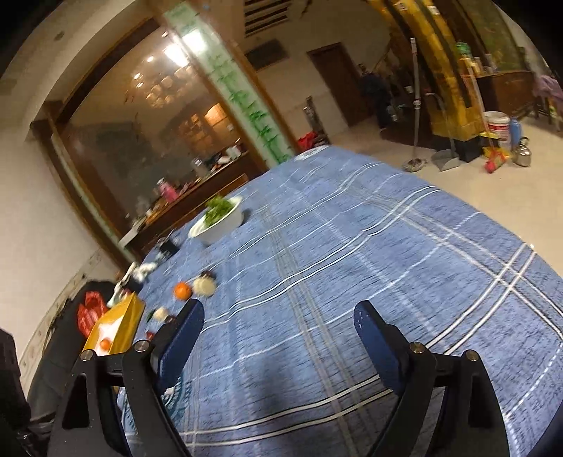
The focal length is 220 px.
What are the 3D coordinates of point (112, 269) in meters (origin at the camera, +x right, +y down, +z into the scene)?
(-1.594, 0.254, 1.616)

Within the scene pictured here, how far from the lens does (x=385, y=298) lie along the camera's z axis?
16.4 cm

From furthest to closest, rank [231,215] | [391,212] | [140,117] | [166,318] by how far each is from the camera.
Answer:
[140,117]
[231,215]
[166,318]
[391,212]

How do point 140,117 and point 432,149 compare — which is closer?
point 140,117

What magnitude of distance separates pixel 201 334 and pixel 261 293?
102 millimetres

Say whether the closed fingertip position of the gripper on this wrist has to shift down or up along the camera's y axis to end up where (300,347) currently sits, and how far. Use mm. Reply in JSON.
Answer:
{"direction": "down", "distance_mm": 56}

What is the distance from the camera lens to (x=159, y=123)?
119.6 cm

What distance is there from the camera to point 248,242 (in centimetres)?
40.1

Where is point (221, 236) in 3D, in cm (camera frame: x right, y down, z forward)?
(-12.5, -1.5, 46.3)

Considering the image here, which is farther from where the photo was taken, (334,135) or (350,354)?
(334,135)

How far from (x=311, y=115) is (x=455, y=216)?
8.772 feet

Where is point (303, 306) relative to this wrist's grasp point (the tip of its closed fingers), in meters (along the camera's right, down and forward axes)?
(0.025, 0.028, 0.083)

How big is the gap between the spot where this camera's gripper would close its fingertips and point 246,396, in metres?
0.107

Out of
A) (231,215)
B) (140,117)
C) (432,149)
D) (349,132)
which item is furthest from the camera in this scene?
(349,132)

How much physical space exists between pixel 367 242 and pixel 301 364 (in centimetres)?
14.9

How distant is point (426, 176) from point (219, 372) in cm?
200.2

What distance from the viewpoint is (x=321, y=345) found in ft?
0.539

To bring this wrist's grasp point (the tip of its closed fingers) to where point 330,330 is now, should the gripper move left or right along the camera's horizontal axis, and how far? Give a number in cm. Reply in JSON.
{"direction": "right", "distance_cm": 4.4}

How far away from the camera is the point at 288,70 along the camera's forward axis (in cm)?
351.6

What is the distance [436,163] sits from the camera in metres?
1.482

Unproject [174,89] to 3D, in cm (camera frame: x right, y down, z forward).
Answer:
(-72.4, -106.4, 109.2)

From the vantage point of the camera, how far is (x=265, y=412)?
0.133 metres

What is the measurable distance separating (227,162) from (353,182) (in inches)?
43.31

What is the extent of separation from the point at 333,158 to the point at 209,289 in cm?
42.7

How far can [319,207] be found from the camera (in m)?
0.360

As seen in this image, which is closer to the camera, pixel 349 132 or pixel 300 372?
pixel 300 372

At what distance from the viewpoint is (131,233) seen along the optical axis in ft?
4.392
